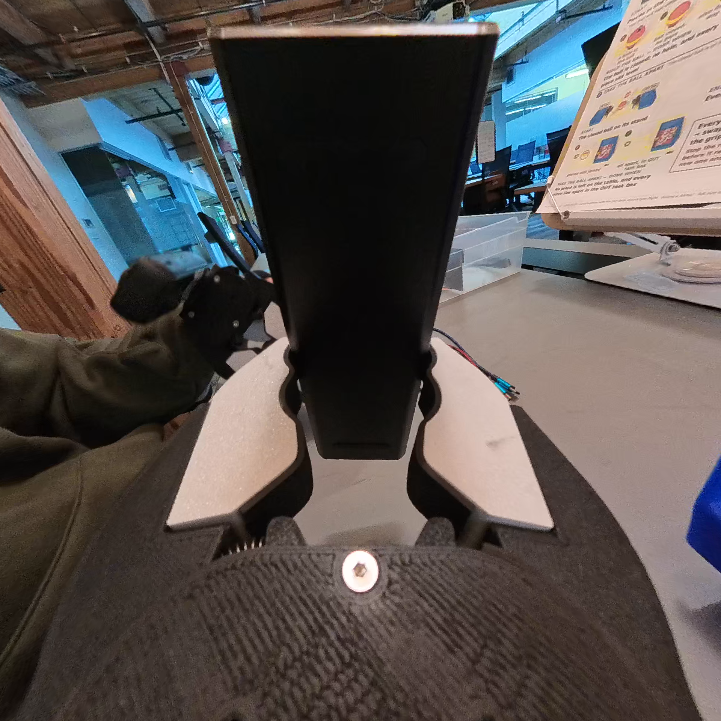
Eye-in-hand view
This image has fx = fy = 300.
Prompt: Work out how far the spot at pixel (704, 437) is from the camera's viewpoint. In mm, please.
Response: around 200 mm

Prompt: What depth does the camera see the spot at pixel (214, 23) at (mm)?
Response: around 3884 mm

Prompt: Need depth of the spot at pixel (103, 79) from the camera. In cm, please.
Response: around 393.6 cm

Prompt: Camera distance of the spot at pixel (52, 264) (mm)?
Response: around 699 mm

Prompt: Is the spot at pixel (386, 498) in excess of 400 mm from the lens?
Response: no

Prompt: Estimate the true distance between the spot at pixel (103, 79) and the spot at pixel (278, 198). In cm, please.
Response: around 625.3 cm

